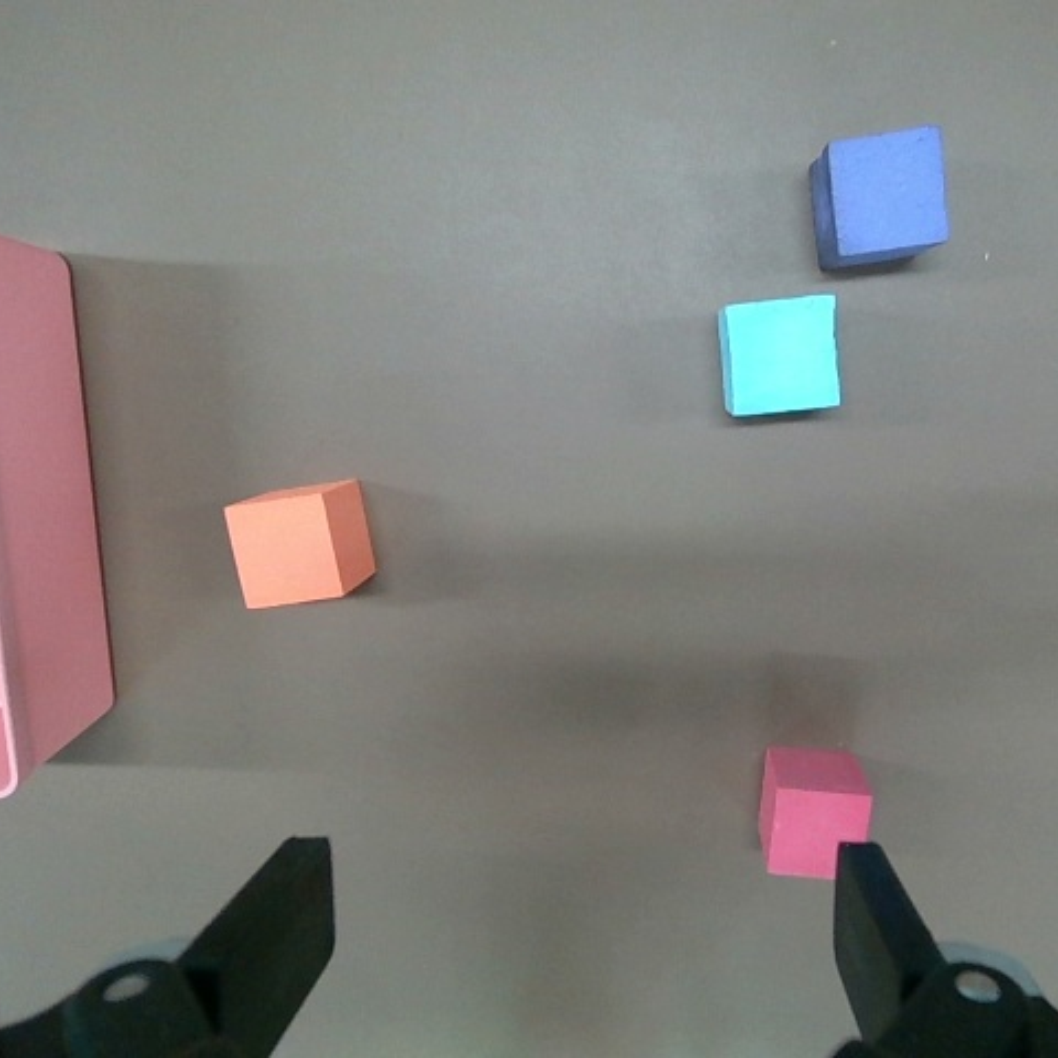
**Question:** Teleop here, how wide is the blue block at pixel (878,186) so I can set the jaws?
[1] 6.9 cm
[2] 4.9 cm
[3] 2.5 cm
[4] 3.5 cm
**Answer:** 1

